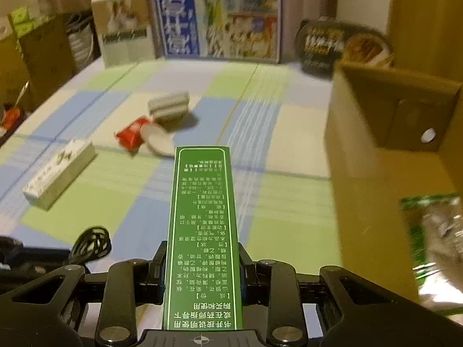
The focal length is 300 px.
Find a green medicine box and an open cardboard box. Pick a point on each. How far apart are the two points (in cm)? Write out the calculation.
Green medicine box: at (202, 221), depth ≈ 11.9 cm
Open cardboard box: at (395, 150), depth ≈ 38.1 cm
Gap in the image plane ≈ 30.3 cm
Depth gap = 38.1 - 11.9 = 26.2 cm
Total distance = sqrt(gap in the image plane^2 + depth gap^2) = sqrt(30.3^2 + 26.2^2) = 40.1 cm
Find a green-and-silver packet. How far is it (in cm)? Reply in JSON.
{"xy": [446, 245], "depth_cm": 18.9}
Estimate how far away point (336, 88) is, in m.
0.322
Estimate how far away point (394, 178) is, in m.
0.344
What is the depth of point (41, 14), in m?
1.184
